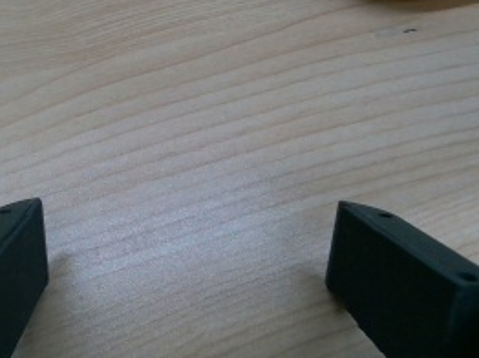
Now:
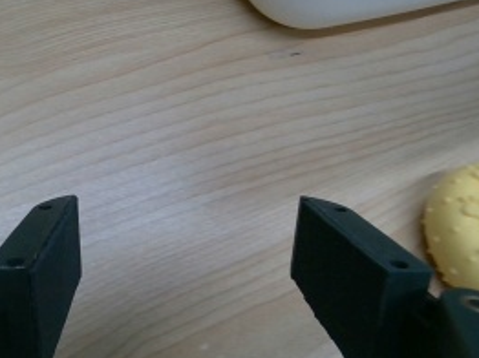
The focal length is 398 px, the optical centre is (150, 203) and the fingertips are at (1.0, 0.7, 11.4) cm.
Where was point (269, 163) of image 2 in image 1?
[384, 162]
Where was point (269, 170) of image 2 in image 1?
[385, 171]
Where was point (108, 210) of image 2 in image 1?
[170, 219]
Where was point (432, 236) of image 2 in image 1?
out of view
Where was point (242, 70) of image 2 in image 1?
[340, 51]
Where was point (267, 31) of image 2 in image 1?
[372, 6]
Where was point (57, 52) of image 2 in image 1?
[116, 37]
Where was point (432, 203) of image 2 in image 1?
out of view
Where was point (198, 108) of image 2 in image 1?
[285, 96]
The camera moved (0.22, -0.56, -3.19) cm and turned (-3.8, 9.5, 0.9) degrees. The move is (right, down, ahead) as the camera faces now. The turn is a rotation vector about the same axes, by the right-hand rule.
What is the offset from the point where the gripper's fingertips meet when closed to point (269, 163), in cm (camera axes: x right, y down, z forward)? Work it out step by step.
In image 1: (384, 162)
Lens distortion: small
Corrected for the turn = (384, 162) rotated by (3.8, -9.5, -0.9) degrees = (303, 136)
Shift in x = 303 - 269 = 34 px
Pixels from centre = 303 - 150 = 153 px
Depth = (focal length × move right - pixels from centre × move ahead) / shift = (398 × 0.22 - 153 × (-3.19)) / 34 = (87.56 - (-488.07)) / 34 = 575.63 / 34 = 16.9 cm
Right of the camera = (x - centre x) × depth / focal length = (269 - 150) × 16.9 / 398 = 5.1 cm
Down from the camera = (y - centre y) × depth / focal length = (163 - 203) × 16.9 / 398 = -1.7 cm
From the fingertips = (right, down, depth) - fingertips = (5.1, -1.7, 16.9) - (1.0, 0.7, 11.4) = (4.1, -2.4, 5.5) cm
Is that point where the fingertips would close? no
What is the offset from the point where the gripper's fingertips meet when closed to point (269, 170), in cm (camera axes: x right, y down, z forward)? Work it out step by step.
In image 1: (385, 171)
Lens distortion: small
Corrected for the turn = (385, 171) rotated by (3.8, -9.5, -0.9) degrees = (304, 145)
Shift in x = 304 - 269 = 35 px
Pixels from centre = 304 - 150 = 154 px
Depth = (focal length × move right - pixels from centre × move ahead) / shift = (398 × 0.22 - 154 × (-3.19)) / 35 = (87.56 - (-491.26)) / 35 = 578.82 / 35 = 16.5 cm
Right of the camera = (x - centre x) × depth / focal length = (269 - 150) × 16.5 / 398 = 4.9 cm
Down from the camera = (y - centre y) × depth / focal length = (170 - 203) × 16.5 / 398 = -1.4 cm
From the fingertips = (right, down, depth) - fingertips = (4.9, -1.4, 16.5) - (1.0, 0.7, 11.4) = (3.9, -2.1, 5.1) cm
Is that point where the fingertips would close? no
